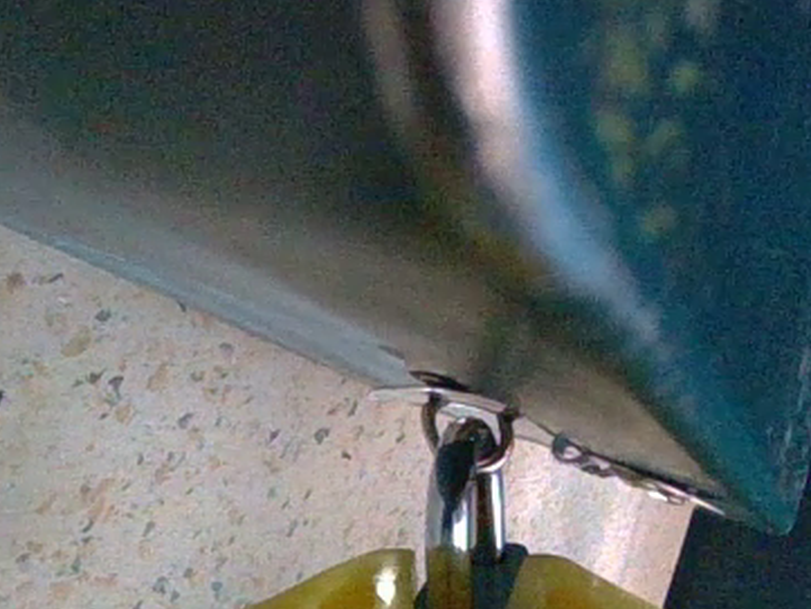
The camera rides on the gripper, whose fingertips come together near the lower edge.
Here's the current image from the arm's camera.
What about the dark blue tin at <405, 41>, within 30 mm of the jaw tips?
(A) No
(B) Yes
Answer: (A)
